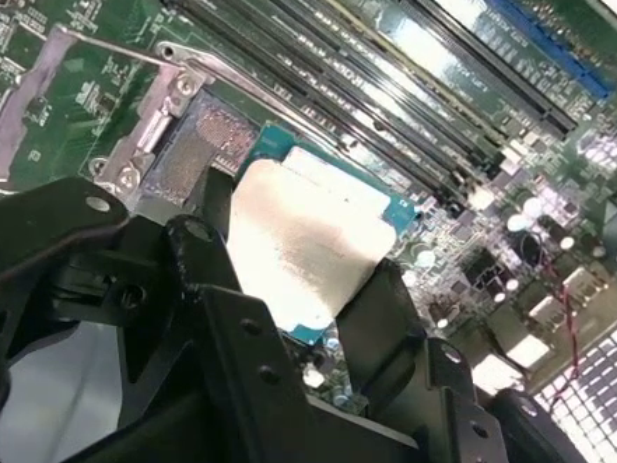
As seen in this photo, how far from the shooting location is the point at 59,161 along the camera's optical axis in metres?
0.230

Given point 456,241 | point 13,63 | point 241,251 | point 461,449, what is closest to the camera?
point 461,449

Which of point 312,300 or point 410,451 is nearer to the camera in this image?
point 410,451

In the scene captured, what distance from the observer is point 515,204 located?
0.832 ft

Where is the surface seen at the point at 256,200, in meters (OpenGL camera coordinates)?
(-0.013, 0.007, -0.137)

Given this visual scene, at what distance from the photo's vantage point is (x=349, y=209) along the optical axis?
0.457ft

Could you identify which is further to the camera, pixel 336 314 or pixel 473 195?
pixel 473 195

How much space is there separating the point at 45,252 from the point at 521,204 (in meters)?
0.212

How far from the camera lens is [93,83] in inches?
8.57

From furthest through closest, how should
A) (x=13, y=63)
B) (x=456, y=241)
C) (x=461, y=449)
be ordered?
1. (x=456, y=241)
2. (x=13, y=63)
3. (x=461, y=449)

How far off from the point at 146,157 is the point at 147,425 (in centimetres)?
17.4

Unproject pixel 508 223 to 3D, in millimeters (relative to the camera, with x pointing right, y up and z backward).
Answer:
(86, 3, -249)

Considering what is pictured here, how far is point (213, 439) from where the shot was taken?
0.233 feet

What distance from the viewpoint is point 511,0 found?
8.20 inches

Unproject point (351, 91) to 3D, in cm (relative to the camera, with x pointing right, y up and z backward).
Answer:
(1.7, 5.5, -22.6)

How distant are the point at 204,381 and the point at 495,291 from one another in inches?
8.23

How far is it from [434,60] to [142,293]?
0.163m

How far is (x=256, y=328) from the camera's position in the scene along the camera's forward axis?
0.284 feet

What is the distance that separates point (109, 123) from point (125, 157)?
1.6 cm

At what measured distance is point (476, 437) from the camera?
0.092m

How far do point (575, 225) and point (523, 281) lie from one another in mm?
34

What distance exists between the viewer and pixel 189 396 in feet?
0.252

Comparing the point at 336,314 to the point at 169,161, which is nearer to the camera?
the point at 336,314
